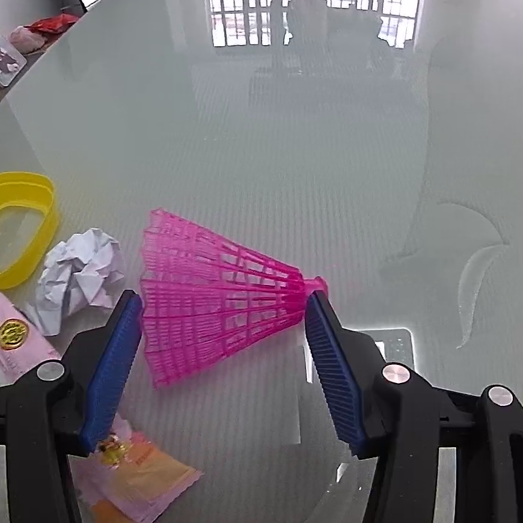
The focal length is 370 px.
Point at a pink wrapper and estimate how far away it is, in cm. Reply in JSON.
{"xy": [2, 336], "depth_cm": 13.0}
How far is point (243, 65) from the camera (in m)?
0.29
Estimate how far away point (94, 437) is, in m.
0.07
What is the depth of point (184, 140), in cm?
23.2
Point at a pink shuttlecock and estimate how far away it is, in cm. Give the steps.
Position in the image: (216, 295)
Endpoints: (183, 378), (241, 246)
Apparent span = √((241 − 183)² + (378 − 246)²) = 144 px
True span ≈ 5.8 cm
Distance = focal length × true span / apparent span = 370 × 5.8 / 144 = 14.9 cm
